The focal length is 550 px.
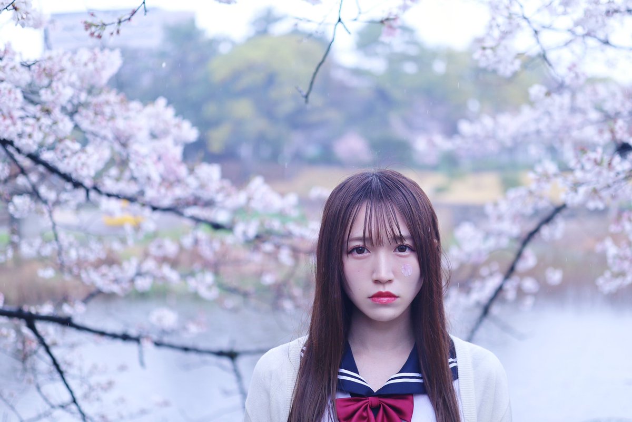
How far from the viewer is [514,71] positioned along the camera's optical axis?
269cm

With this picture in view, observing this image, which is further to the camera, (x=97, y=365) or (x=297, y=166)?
(x=297, y=166)

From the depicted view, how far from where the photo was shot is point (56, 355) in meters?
3.52

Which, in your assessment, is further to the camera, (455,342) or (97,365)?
(97,365)

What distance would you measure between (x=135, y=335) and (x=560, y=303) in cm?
578

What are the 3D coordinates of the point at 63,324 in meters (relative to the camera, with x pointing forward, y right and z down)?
(2.28, -1.06, 0.48)

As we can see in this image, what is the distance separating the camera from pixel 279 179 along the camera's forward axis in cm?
824

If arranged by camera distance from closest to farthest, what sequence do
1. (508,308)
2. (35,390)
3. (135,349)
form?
(35,390) → (135,349) → (508,308)

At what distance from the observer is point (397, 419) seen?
1.08 metres

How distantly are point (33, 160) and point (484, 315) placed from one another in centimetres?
273

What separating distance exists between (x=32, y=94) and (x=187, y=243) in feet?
6.06

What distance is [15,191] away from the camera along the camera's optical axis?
2.78 meters

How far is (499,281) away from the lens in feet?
13.3

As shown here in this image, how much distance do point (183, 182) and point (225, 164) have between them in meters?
4.51

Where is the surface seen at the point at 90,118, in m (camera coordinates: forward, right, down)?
(2.39, -0.99, -0.41)

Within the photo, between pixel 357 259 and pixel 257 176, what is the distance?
2446 mm

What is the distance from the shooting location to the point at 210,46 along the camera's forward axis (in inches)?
288

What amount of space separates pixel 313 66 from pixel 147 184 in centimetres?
585

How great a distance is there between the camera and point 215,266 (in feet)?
12.9

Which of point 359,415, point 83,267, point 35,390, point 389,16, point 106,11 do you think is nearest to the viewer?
point 359,415

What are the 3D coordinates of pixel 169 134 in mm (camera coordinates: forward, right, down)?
(2902, -781, -405)

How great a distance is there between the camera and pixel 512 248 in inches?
274

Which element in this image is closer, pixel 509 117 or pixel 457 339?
pixel 457 339
